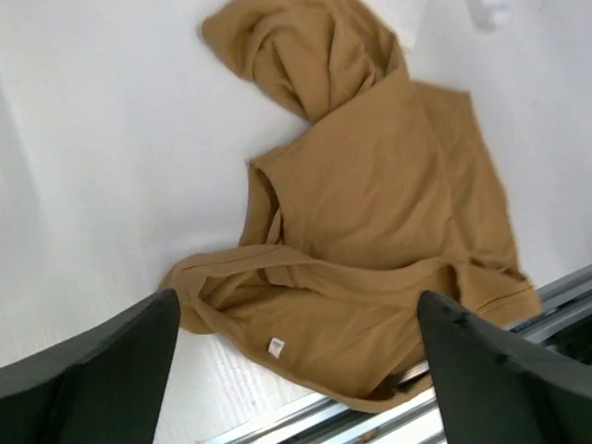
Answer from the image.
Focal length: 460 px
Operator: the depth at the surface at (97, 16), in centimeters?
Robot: 37.3 centimeters
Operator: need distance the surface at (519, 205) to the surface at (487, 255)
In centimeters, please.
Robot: 8.4 centimeters
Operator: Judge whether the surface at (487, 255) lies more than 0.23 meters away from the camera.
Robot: yes
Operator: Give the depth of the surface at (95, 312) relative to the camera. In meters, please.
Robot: 0.331 meters
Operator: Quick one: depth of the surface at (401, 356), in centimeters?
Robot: 38.2 centimeters
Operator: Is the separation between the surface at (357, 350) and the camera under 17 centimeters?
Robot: no
